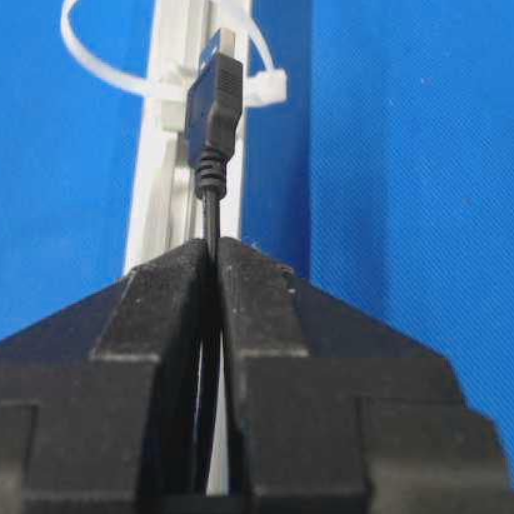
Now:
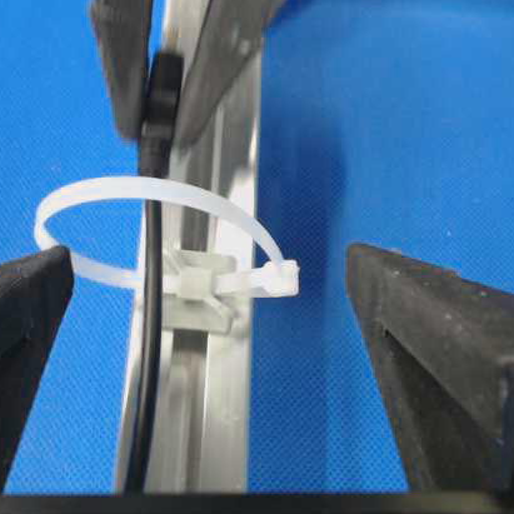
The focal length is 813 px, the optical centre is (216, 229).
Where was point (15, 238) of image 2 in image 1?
[37, 78]
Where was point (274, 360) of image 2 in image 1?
[264, 181]
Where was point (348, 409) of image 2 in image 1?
[328, 221]
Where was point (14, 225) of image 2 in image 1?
[36, 68]
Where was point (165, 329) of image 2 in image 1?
[171, 132]
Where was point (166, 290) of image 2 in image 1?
[172, 97]
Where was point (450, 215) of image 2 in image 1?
[423, 68]
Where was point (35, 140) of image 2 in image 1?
out of view
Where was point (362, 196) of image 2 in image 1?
[345, 51]
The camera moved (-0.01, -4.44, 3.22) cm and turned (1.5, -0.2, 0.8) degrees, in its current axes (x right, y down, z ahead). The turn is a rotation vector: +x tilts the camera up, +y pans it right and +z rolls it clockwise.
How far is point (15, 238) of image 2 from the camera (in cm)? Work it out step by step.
In image 1: (37, 78)
Lens distortion: small
Without the rotation = (37, 78) rotated by (-1.5, 0.2, -0.8) degrees = (39, 102)
Disparity in y = 102 - 238 = -136 px
Pixels from centre = 102 - 229 = -127 px
Depth = (focal length * move down - pixels from centre * move ahead) / disparity = (813 * (-4.44) - (-127) * 3.22) / (-136) = (-3609.72 - (-408.94)) / (-136) = -3200.78 / (-136) = 23.5 cm
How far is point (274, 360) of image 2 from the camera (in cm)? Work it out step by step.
In image 1: (264, 181)
Lens distortion: small
Without the rotation = (264, 181) rotated by (-1.5, 0.2, -0.8) degrees = (266, 202)
Disparity in y = 202 - 360 = -158 px
Pixels from centre = 202 - 229 = -27 px
Depth = (focal length * move down - pixels from centre * move ahead) / disparity = (813 * (-4.44) - (-27) * 3.22) / (-158) = (-3609.72 - (-86.94)) / (-158) = -3522.78 / (-158) = 22.3 cm
